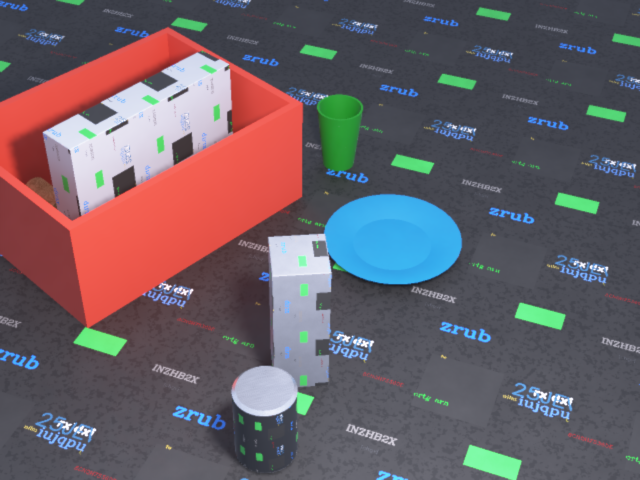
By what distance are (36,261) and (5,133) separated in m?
0.22

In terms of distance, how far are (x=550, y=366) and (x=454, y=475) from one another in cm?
22.2

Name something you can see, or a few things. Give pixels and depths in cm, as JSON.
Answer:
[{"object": "cup", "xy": [339, 130], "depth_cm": 161.8}, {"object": "plate", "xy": [392, 239], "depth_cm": 155.0}]

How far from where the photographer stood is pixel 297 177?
1.60 metres

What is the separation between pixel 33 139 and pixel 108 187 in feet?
0.61

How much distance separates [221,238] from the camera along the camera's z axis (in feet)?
5.02

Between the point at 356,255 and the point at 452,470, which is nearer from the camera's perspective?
the point at 452,470

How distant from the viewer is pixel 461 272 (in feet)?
4.93

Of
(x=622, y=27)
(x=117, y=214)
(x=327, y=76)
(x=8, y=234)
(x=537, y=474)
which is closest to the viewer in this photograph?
(x=537, y=474)

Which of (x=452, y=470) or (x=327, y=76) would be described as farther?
(x=327, y=76)

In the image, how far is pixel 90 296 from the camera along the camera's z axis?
4.543 ft

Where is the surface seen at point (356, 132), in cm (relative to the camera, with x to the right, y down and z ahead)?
(5.6, -16.5, 163.8)

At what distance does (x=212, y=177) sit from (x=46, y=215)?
236mm

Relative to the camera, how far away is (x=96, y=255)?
1356 millimetres

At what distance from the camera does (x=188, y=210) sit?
56.96 inches

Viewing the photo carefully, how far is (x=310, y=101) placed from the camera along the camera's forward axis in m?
1.83

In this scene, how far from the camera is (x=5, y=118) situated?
1.51m

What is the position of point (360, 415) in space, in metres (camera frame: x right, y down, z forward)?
(0.050, 0.215, 1.305)
